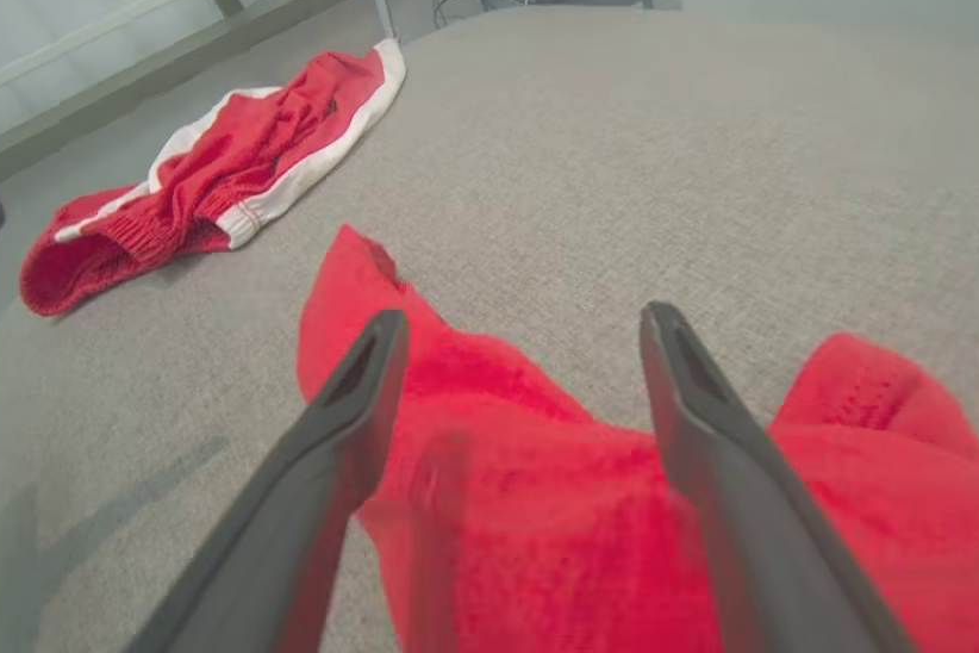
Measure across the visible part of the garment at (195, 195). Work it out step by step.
Physical span ~ 28.4 cm
Endpoints: (31, 308), (401, 55)
Span in the image = sqrt((401 - 31)**2 + (308 - 55)**2) = 448 px
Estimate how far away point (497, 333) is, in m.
0.199
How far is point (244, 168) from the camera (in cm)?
31.5
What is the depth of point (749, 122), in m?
0.252
